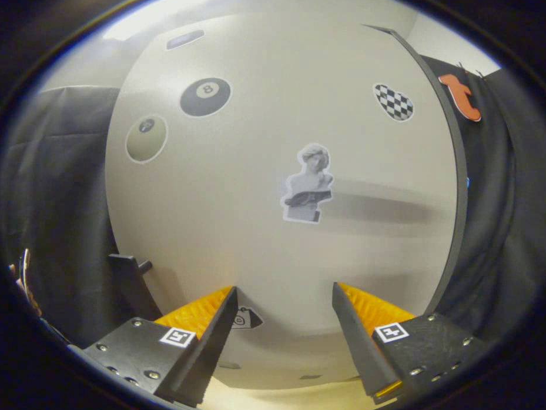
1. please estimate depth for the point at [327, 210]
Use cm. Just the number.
12.5
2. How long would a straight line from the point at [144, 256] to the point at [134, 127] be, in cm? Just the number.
12.0
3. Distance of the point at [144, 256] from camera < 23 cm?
Yes.
